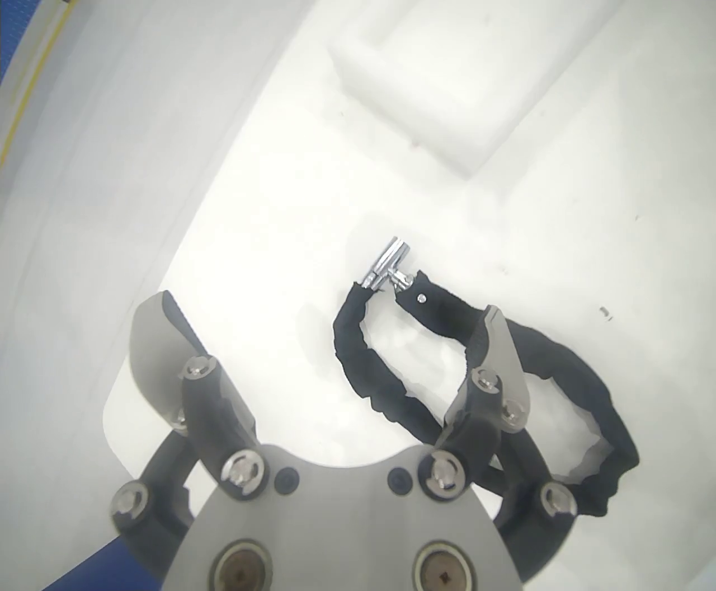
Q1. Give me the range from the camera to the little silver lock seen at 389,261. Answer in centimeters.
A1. 23.0 centimeters

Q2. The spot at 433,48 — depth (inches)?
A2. 8.8 inches

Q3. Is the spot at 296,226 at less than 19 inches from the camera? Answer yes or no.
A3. yes

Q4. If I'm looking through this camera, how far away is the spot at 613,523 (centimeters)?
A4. 18.6 centimeters

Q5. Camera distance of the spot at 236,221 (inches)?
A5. 11.3 inches

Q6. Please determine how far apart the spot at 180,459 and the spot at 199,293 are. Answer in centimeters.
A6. 25.9 centimeters

